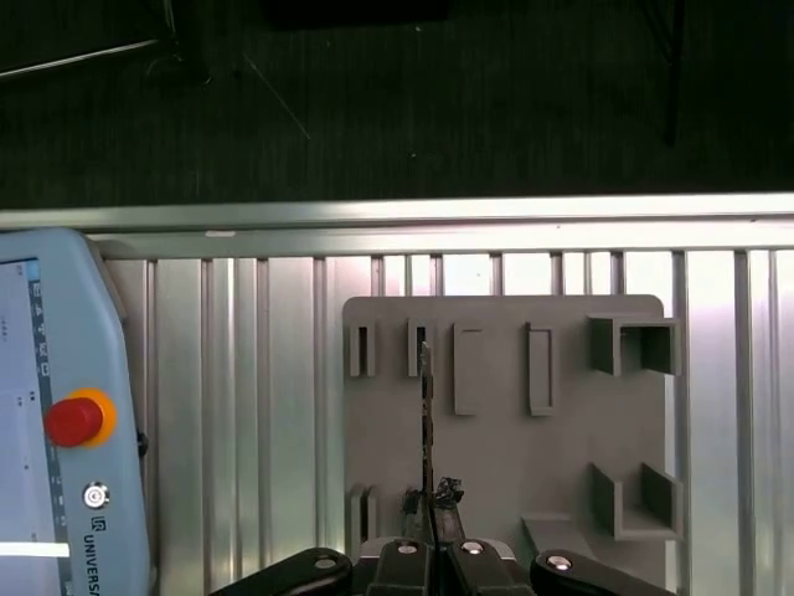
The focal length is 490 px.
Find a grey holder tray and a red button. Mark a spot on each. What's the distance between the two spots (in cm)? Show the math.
Grey holder tray: pixel (550, 402), depth ~ 30.9 cm
Red button: pixel (72, 421), depth ~ 28.7 cm
Difference across the image ~ 28.9 cm
Depth difference = 30.9 - 28.7 = 2.2 cm
Straight-line distance = sqrt(difference across the image**2 + depth difference**2) = sqrt(28.9**2 + 2.2**2) = 29.0 cm
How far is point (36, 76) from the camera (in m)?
1.045
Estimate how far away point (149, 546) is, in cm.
34.0
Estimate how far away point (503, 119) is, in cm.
111.4
